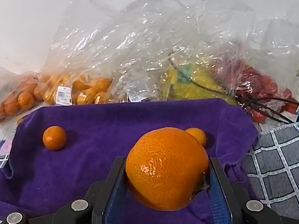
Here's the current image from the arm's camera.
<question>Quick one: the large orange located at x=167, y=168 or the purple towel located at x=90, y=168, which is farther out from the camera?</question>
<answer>the purple towel</answer>
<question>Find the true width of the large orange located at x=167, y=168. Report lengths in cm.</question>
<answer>around 3.9 cm</answer>
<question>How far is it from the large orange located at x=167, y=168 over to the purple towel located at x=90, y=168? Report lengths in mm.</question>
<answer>around 233 mm</answer>
